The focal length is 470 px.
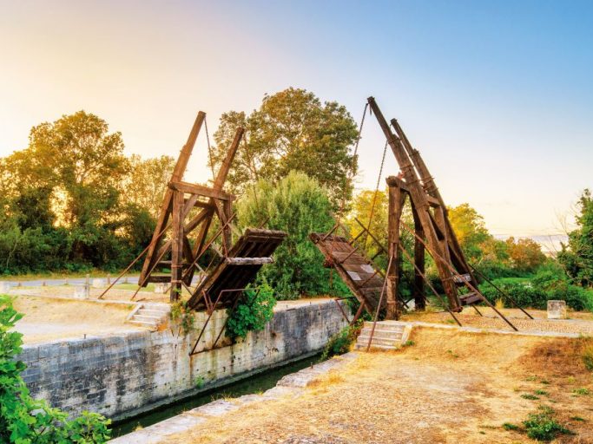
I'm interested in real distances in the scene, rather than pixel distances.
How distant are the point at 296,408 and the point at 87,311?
10753mm

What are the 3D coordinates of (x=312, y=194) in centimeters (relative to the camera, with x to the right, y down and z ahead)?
(90, -150, 2587)

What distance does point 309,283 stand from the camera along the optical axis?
82.6 feet

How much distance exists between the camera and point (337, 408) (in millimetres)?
7665

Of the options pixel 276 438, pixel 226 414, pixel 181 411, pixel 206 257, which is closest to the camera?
pixel 276 438

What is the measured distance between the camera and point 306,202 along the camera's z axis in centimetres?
2576

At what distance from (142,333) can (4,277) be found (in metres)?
21.8

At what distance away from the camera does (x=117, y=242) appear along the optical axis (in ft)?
126

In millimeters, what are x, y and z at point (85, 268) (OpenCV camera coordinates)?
(-16041, 3530, 35686)

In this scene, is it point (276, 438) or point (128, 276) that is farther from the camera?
point (128, 276)

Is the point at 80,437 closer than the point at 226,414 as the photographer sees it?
Yes

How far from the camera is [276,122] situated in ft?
110

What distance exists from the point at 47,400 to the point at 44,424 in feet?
24.7

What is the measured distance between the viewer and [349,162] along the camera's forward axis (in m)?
33.7

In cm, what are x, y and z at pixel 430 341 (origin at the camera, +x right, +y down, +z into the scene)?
(341, 305, 1209)

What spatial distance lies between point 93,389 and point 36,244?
25.0 meters

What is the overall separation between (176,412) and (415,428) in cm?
796

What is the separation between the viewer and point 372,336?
12588 mm

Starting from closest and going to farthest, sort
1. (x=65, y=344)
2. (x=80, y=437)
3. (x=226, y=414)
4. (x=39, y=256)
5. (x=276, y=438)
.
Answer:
(x=80, y=437) → (x=276, y=438) → (x=226, y=414) → (x=65, y=344) → (x=39, y=256)

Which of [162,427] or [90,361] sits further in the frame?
[90,361]

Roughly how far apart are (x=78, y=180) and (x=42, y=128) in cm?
465

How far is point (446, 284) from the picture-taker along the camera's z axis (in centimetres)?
1418

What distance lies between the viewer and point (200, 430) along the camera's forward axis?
698 centimetres
